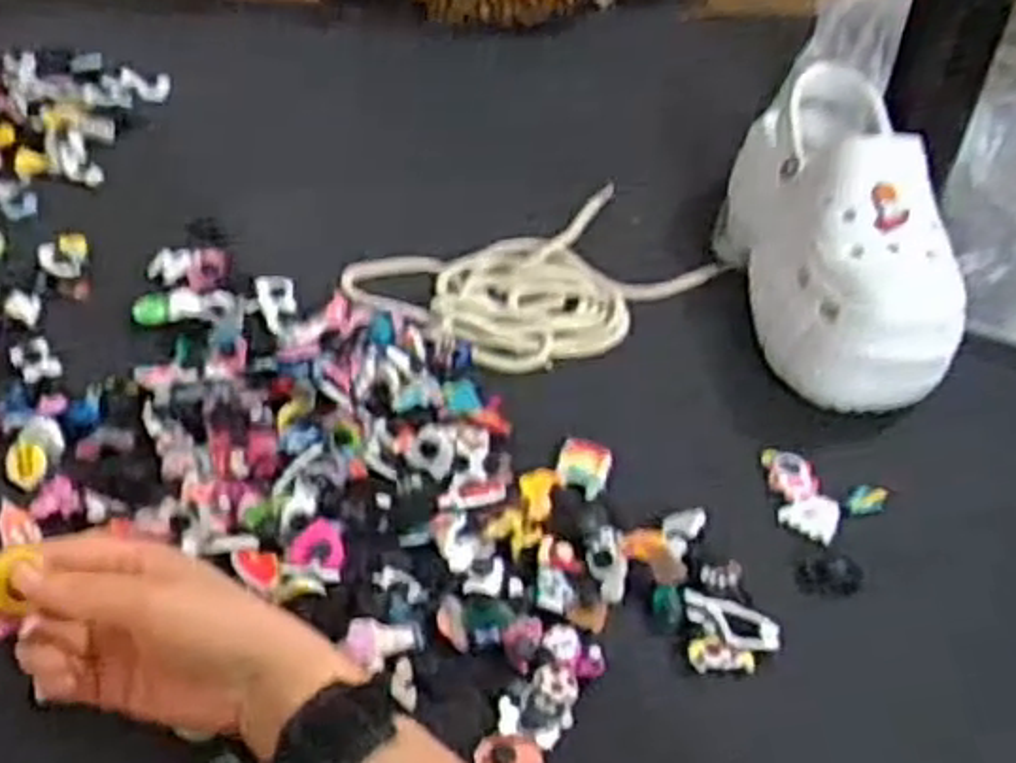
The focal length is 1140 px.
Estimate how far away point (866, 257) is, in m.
0.660
